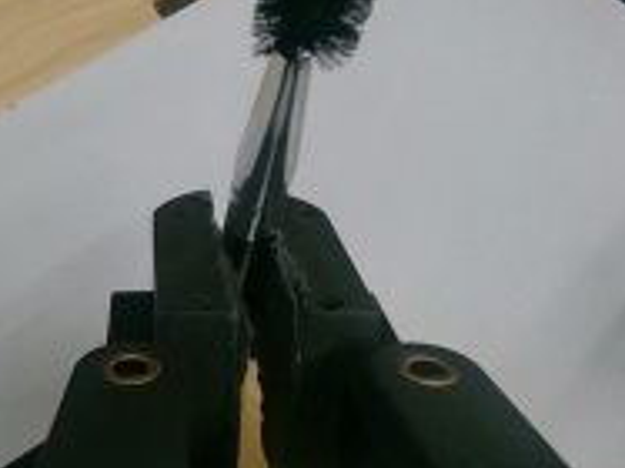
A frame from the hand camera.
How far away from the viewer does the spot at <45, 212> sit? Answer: 31.6 centimetres
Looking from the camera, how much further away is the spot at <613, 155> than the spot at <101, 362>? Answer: 39.2 centimetres
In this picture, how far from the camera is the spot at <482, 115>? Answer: 44.5 centimetres
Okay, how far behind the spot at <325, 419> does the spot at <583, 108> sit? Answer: 39.4 centimetres
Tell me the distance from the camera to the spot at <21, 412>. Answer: 27.2 centimetres
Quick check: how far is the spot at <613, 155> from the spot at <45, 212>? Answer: 33.2 centimetres
